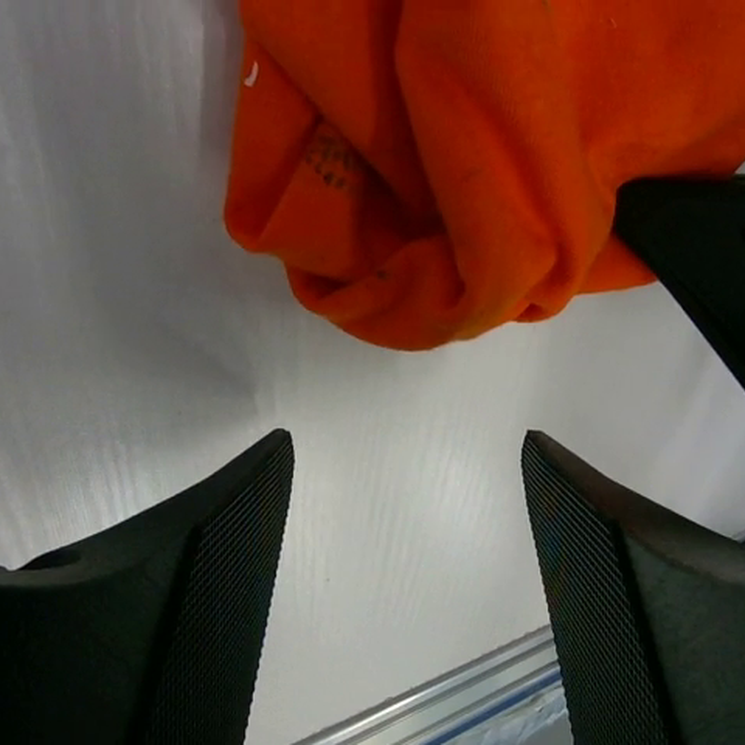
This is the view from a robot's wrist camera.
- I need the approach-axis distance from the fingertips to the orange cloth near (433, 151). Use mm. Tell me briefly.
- 18 millimetres or so.
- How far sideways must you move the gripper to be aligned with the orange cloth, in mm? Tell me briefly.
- Just about 6 millimetres to the right.
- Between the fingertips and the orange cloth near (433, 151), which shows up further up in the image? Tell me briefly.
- The orange cloth near (433, 151) is further up in the image.
